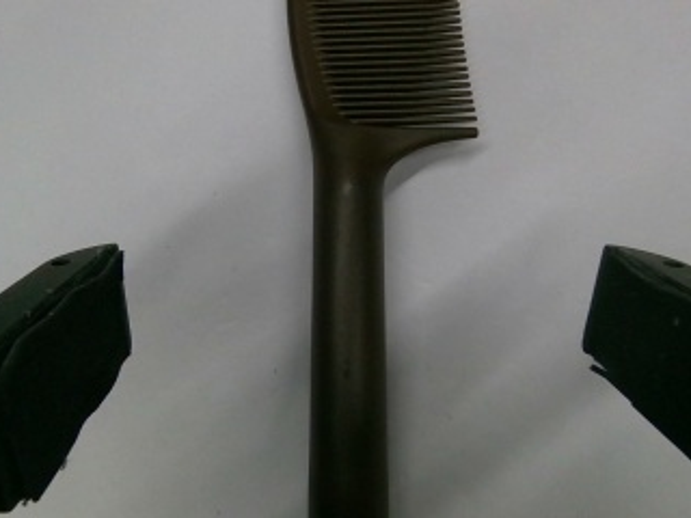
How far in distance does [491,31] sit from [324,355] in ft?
0.349

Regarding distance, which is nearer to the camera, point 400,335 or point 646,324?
point 646,324

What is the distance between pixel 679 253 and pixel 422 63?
8.6 centimetres

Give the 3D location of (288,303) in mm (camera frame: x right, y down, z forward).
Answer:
(-16, 13, 133)

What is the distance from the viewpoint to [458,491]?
0.120 meters

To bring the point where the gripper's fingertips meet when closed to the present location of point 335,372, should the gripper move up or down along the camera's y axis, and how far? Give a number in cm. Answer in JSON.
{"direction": "down", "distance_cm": 2.6}

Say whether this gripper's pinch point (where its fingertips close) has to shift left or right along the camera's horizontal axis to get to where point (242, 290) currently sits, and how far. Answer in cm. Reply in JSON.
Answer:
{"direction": "left", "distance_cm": 3.4}

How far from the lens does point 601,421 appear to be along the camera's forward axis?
0.120 m

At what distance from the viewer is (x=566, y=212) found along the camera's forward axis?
129 millimetres

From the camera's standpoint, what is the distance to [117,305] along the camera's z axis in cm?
8.5

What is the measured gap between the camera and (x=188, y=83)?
0.486 feet

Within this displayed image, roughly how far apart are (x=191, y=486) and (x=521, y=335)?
0.098 meters

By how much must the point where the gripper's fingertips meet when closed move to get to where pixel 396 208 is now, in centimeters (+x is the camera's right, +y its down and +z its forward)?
(1.0, -1.6, 2.2)

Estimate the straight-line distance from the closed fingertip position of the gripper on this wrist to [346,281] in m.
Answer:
0.010

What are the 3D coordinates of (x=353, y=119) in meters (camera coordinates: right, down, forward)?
(0.002, -0.039, 0.133)

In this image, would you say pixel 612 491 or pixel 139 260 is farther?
pixel 139 260

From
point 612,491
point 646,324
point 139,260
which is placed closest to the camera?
point 646,324

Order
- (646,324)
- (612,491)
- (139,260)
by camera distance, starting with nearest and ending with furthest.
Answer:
1. (646,324)
2. (612,491)
3. (139,260)

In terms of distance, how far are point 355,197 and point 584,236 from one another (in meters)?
0.062

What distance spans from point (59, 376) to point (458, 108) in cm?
11.9

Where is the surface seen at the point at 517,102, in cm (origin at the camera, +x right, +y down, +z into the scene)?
(4.9, -4.5, 13.6)

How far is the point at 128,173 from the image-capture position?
14.5cm

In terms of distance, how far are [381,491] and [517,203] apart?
0.272ft

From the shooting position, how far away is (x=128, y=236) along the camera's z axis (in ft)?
0.463

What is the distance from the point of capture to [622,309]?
8.1 cm

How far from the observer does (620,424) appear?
0.391ft

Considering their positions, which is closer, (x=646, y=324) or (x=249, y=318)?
(x=646, y=324)
